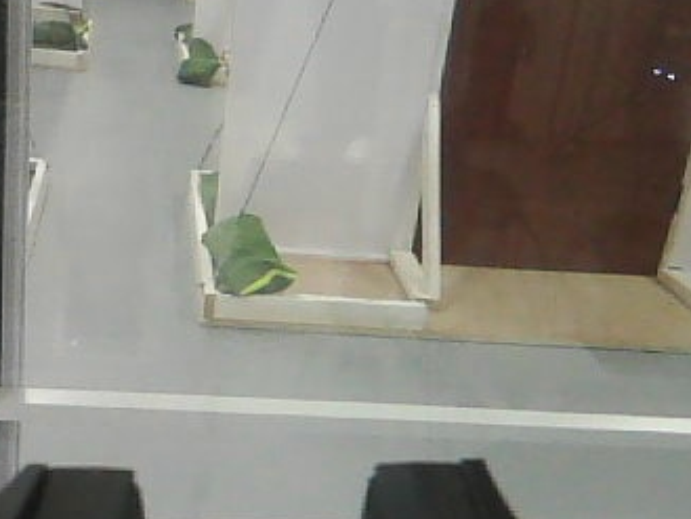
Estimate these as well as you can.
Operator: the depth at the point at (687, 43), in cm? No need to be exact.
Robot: around 44 centimeters
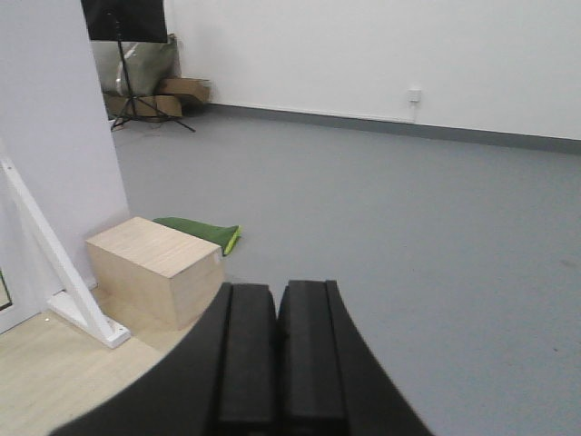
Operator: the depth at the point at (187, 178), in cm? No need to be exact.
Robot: around 287 centimeters
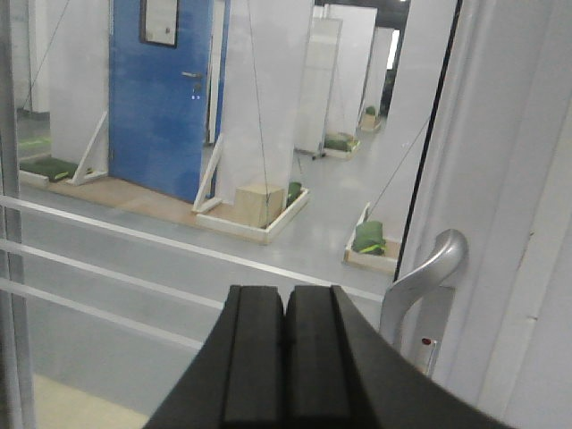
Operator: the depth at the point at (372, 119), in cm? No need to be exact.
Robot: around 44 centimeters
